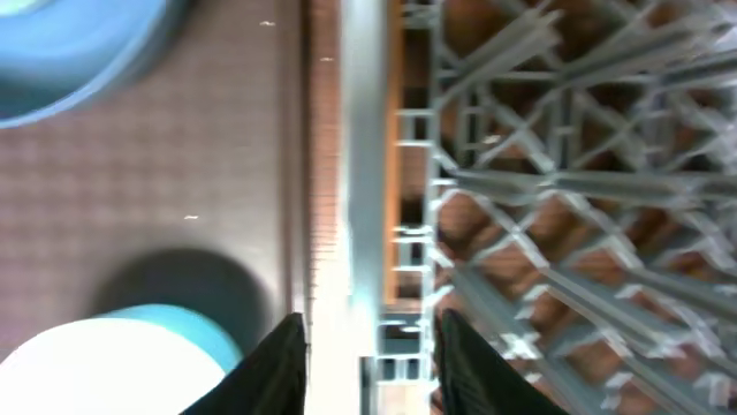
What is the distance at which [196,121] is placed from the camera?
20.5cm

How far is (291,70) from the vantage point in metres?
0.203

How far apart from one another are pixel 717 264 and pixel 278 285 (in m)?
0.255

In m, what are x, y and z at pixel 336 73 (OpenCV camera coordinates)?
(-0.015, -0.072, 0.204)

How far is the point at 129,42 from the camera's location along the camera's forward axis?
19.2 cm

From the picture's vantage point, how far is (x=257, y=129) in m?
0.207

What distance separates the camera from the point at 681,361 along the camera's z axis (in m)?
0.230

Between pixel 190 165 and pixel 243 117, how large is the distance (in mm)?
40

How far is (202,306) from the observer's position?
219 millimetres

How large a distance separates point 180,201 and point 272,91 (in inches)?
3.18

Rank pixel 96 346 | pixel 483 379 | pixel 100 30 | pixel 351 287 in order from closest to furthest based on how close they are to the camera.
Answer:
pixel 483 379, pixel 351 287, pixel 96 346, pixel 100 30

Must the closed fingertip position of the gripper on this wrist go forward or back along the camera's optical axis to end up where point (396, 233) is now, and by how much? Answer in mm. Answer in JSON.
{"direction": "forward", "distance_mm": 109}

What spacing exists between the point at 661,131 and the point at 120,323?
0.290 meters

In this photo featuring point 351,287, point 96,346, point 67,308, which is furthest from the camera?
point 67,308

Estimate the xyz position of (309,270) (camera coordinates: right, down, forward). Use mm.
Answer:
(-32, 37, 216)

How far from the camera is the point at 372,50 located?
4.35 inches

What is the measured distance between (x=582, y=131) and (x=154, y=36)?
0.218 m

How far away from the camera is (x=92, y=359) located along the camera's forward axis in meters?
0.173

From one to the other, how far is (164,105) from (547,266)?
0.231 meters

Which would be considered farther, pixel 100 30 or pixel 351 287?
pixel 100 30

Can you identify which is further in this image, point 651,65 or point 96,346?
point 96,346

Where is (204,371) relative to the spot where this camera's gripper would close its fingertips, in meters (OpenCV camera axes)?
(-0.075, 0.043, 0.080)

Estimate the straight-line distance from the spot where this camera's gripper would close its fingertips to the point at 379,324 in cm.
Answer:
2.8

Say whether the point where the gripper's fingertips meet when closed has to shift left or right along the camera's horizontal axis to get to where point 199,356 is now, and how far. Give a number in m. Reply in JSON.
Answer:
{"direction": "left", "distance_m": 0.077}

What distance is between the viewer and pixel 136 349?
17.3cm

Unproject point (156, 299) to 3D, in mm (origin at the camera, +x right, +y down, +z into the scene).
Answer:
(-123, 55, 218)

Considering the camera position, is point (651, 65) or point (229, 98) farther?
point (229, 98)
